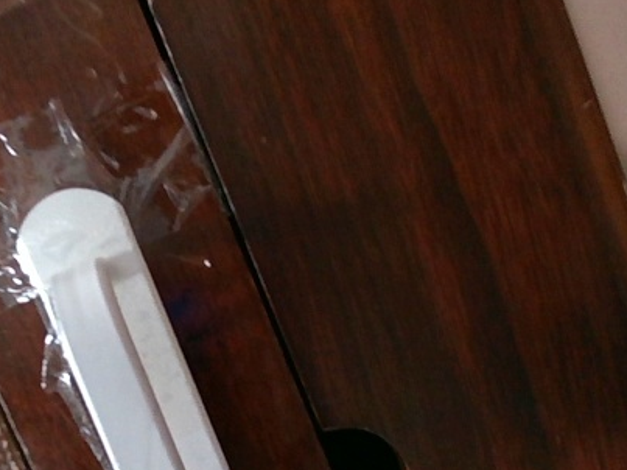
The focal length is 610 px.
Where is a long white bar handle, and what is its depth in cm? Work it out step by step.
Position in the image: (77, 248)
Endpoints: (110, 457), (206, 418)
Size in the image = sqrt((206 - 110)^2 + (457 - 418)^2) = 104 px
Actual size ≈ 2.7 cm
Depth = focal length * actual size / size in the image = 610 * 2.7 / 104 = 15.8 cm
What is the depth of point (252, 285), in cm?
17.2
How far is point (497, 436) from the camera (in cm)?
18.1
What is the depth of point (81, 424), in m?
0.172
